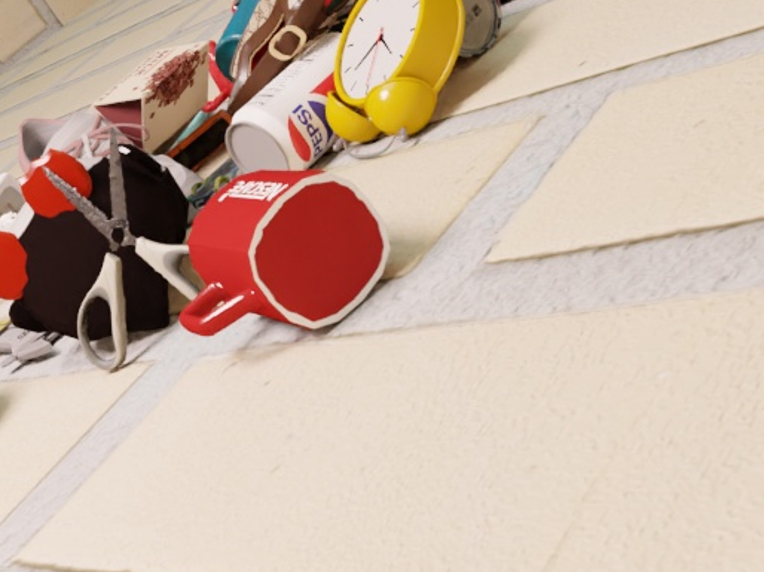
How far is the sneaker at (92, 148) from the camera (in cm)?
119.6
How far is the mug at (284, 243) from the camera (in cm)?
80.1
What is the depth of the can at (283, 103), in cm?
108.5
